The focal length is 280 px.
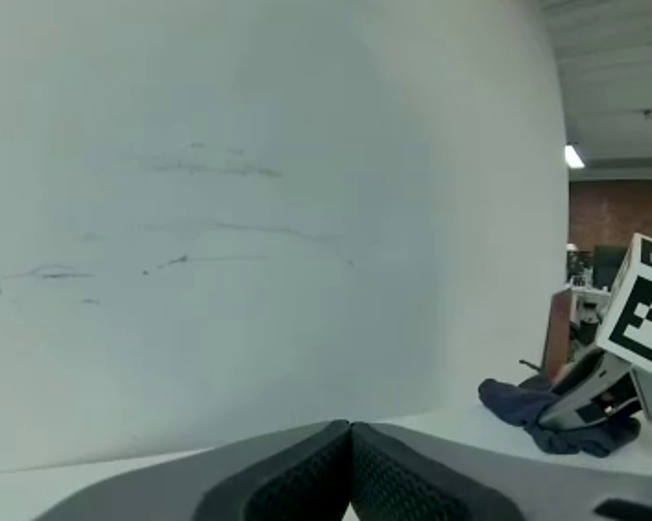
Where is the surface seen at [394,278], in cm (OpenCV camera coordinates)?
(9.7, 2.4, 38.8)

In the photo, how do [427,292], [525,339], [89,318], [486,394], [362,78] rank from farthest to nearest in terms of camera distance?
[525,339] > [427,292] > [362,78] > [486,394] > [89,318]

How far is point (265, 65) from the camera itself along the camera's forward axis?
26.9 cm

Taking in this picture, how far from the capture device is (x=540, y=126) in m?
0.770

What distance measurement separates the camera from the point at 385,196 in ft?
1.218

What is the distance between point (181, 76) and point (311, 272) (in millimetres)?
238

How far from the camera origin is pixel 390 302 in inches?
15.21

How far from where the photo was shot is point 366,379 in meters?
0.367

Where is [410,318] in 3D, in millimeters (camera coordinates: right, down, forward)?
(132, 90, 414)

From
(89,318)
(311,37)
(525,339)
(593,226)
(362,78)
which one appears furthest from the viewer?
(593,226)

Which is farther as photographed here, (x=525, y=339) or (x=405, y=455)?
(x=525, y=339)

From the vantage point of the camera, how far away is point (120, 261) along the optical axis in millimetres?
211

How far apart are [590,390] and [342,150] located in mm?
354

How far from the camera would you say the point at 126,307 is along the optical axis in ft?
0.700

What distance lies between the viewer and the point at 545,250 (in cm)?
82.3

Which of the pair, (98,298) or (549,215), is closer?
(98,298)

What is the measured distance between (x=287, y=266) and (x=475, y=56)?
24.98 inches

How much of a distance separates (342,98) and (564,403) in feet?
1.336

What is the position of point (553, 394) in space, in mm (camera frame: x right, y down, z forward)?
(233, 134, 215)

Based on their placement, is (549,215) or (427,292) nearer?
(427,292)

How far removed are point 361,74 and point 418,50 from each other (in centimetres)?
16.1

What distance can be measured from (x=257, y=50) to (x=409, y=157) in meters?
0.247

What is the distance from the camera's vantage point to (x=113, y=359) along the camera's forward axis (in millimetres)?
205
